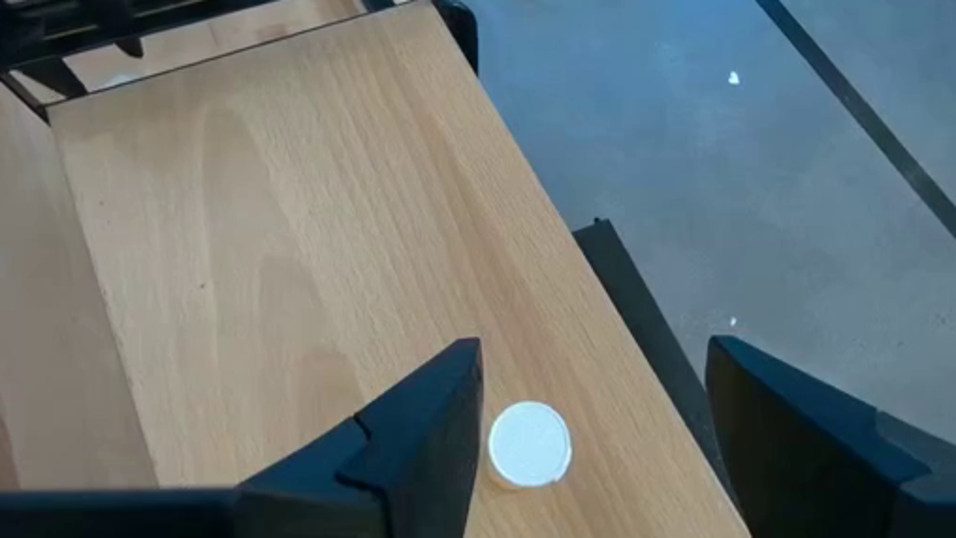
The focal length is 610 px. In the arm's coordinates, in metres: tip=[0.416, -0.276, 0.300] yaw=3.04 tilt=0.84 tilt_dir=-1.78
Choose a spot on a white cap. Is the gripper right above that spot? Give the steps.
White cap: at (527, 435)
Where the gripper would land: (544, 450)
Offset right in the picture ~ -0.005 m
Offset up in the picture ~ 0.004 m
Picture right, in the arm's axes = (cos(yaw), sin(yaw)) = (cos(3.04), sin(3.04)) = (-0.995, 0.101)
Picture up, in the arm's axes = (-sin(yaw), cos(yaw)) = (-0.101, -0.995)
Move = offset right * picture right + offset up * picture up = -0.005 * (-0.995, 0.101) + 0.004 * (-0.101, -0.995) = (0.005, -0.004) m
Target = tip + move = (0.416, -0.276) + (0.005, -0.004) = (0.421, -0.280) m
Length of the move = sqrt(0.005**2 + (-0.004)**2) = 0.006 m
Lined up (within 0.02 m)? 0.006 < 0.02, so yes
